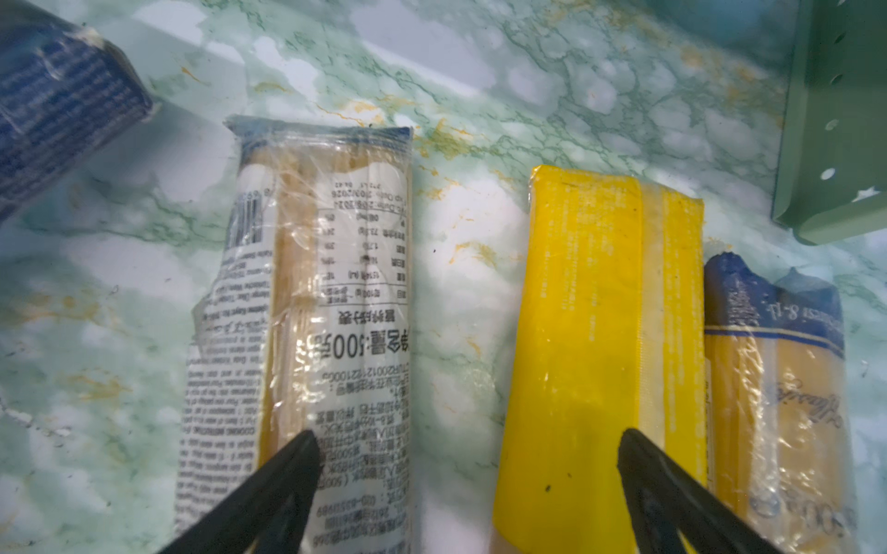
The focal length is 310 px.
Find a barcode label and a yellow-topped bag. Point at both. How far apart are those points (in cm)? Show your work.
Barcode label: at (245, 225), depth ≈ 11.4 cm
Yellow-topped bag: at (611, 360), depth ≈ 11.7 cm
Gap across the image ≈ 14.4 cm
Depth gap = 11.7 - 11.4 = 0.3 cm
Distance = √(gap across the image² + depth gap²) = √(14.4² + 0.3²) = 14.4 cm
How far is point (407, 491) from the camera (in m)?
0.111
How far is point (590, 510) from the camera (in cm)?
10.6
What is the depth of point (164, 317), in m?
0.132
